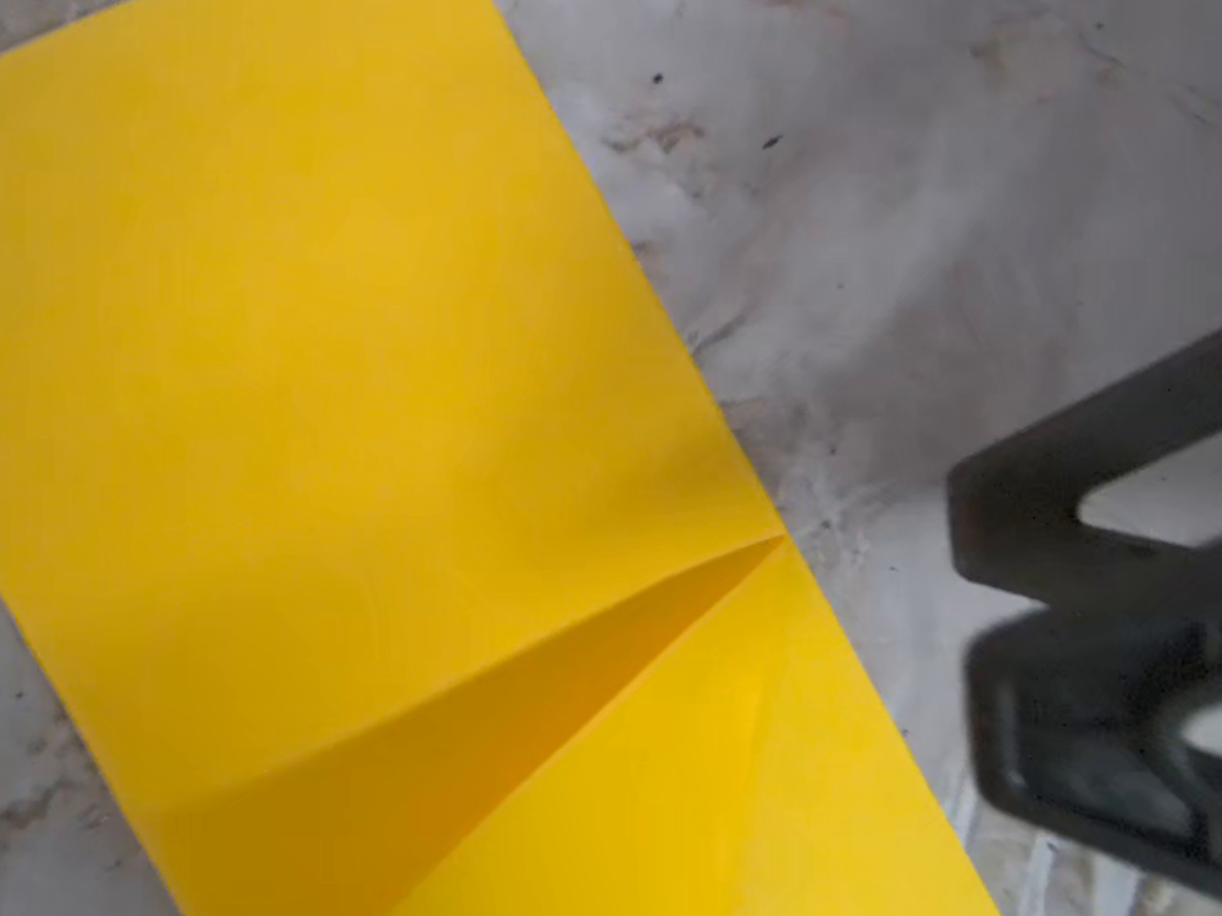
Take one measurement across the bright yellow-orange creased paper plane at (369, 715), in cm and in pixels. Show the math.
True span ≈ 9.7 cm
Edges: (143, 841), (764, 497)
Apparent span = √((764 − 143)² + (841 − 497)²) = 710 px
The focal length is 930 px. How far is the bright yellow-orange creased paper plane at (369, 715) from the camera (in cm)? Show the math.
Distance from the camera = focal length × true span ÷ apparent span = 930 × 9.7 ÷ 710 = 12.7 cm
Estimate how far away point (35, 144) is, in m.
0.123
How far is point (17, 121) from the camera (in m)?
0.123
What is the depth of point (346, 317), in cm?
12.9
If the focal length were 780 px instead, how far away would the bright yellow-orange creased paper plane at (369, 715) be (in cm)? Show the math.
Distance from the camera = focal length × true span ÷ apparent span = 780 × 9.7 ÷ 710 = 10.7 cm
